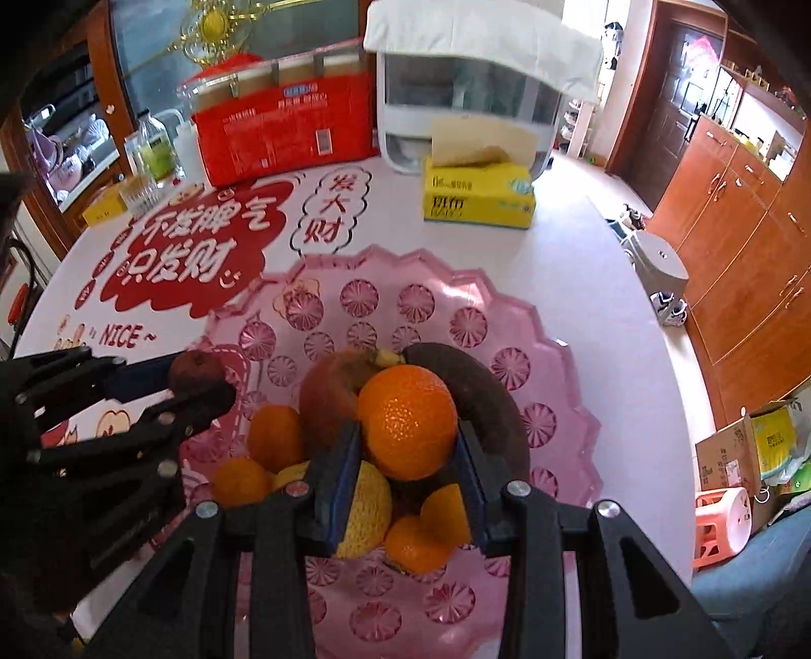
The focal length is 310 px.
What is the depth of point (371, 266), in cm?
22.5
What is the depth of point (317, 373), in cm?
18.4
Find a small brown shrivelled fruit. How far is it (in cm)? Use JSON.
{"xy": [195, 372], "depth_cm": 13.3}
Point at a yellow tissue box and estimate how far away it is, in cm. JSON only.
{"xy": [479, 195], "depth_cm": 30.9}
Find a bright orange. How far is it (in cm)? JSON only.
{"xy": [408, 423], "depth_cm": 10.4}
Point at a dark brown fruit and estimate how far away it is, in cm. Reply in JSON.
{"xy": [486, 396], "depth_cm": 18.0}
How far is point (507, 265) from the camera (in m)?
0.315
